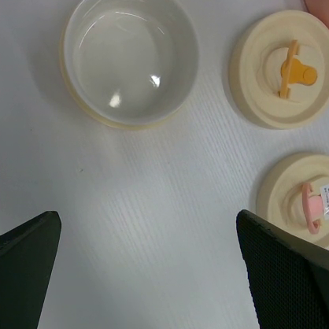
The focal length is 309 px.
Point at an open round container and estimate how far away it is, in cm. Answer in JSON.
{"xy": [127, 60], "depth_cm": 28.1}
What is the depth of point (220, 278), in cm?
34.5
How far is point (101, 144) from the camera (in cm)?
29.5
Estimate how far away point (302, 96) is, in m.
0.32
